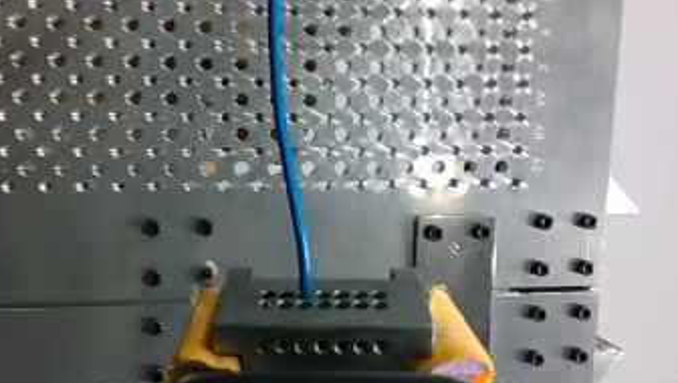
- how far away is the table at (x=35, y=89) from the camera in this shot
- 334 millimeters
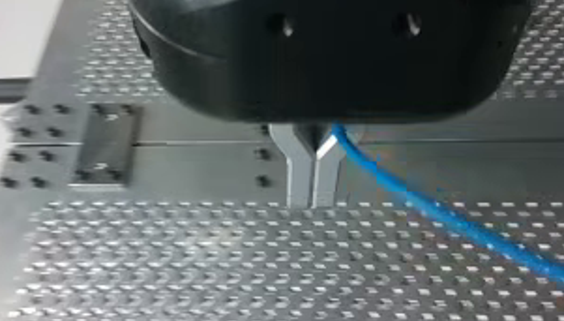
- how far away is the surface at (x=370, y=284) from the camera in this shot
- 453 millimeters
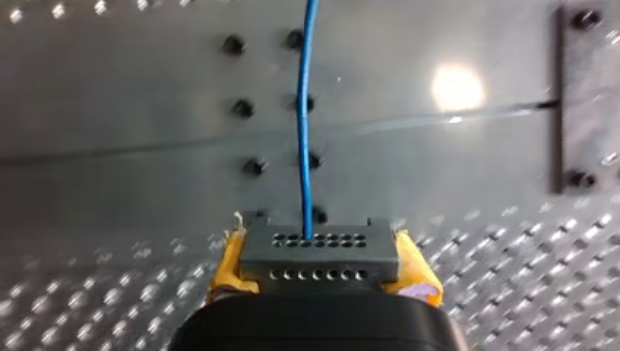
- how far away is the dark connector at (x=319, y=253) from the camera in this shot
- 115 millimeters
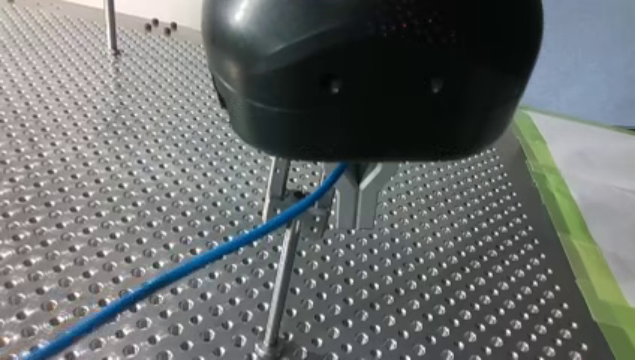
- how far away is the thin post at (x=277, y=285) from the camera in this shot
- 255 millimeters
